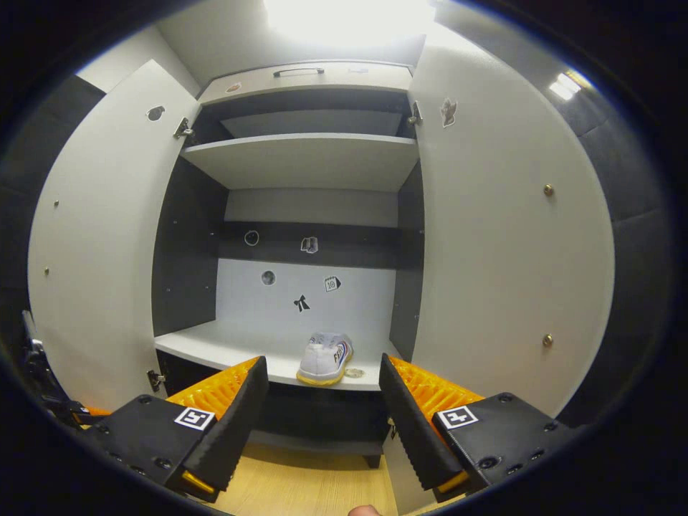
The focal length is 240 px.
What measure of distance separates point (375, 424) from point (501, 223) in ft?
1.62

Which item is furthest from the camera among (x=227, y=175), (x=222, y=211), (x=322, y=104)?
(x=222, y=211)

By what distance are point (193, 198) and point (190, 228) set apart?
0.08 m

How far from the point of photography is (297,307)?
1.881 feet

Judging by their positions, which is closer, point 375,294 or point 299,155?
point 299,155

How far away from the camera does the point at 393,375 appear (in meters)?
0.12

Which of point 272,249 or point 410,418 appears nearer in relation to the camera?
point 410,418

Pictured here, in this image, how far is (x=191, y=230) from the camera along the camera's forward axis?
0.44 meters

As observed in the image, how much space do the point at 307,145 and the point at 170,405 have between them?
437 millimetres

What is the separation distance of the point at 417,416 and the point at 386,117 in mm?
584

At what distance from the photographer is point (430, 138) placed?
272mm

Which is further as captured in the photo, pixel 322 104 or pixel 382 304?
pixel 382 304

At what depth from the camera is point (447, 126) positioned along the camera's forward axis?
0.21m

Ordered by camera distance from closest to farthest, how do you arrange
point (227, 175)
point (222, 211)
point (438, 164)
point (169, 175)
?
point (438, 164) → point (169, 175) → point (227, 175) → point (222, 211)

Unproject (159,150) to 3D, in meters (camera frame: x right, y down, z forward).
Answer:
(-0.328, -0.228, 0.267)

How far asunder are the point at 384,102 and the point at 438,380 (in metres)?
0.54

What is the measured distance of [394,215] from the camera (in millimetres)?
599

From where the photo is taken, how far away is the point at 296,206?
1.979ft

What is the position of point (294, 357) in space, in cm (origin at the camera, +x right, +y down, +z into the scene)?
(-9.0, 21.3, 38.6)

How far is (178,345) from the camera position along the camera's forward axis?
31.7 cm

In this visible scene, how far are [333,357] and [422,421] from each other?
247mm

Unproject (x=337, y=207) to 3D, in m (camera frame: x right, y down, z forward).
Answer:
(-0.015, -0.155, 0.604)

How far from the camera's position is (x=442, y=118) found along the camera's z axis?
0.22 metres
